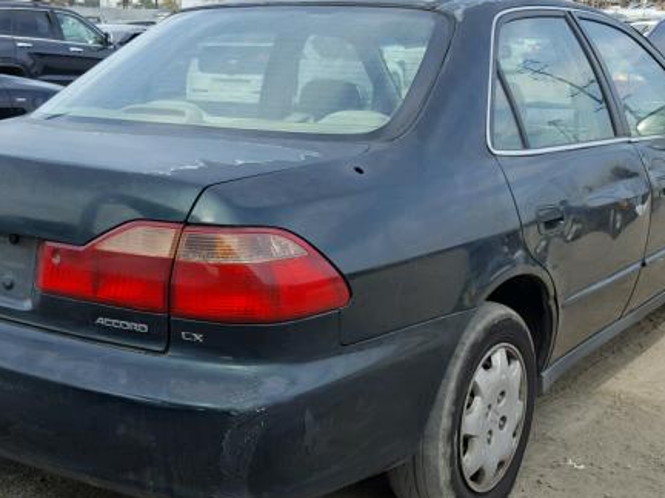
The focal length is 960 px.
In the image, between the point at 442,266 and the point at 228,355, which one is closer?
the point at 228,355

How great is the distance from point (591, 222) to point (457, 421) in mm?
991

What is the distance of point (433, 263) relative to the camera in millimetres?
2530

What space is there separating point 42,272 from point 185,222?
44cm

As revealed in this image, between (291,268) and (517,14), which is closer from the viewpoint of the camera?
(291,268)

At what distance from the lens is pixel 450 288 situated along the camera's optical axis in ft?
8.53

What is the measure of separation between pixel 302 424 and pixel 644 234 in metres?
2.10

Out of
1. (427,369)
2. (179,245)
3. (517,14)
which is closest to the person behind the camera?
(179,245)

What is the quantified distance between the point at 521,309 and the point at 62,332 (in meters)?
1.57

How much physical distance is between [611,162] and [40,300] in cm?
215

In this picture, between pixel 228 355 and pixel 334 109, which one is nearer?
pixel 228 355

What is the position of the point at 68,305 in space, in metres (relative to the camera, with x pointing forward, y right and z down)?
(2.29, -0.64, 0.13)

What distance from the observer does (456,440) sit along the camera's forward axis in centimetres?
274

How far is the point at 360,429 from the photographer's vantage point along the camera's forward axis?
7.71 feet

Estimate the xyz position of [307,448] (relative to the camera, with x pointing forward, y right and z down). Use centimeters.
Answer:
(221, -6, 46)

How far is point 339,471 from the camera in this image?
234cm

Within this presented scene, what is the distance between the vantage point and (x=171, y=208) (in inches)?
85.4

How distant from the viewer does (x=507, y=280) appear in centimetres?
289

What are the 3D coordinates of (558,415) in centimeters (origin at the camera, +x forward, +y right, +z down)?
(381, 89, 66)

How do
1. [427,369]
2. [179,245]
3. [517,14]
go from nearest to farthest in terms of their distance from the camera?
[179,245] → [427,369] → [517,14]

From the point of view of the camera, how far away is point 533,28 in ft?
11.2

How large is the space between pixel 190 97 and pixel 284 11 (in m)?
0.53

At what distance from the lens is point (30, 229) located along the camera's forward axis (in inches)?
91.7
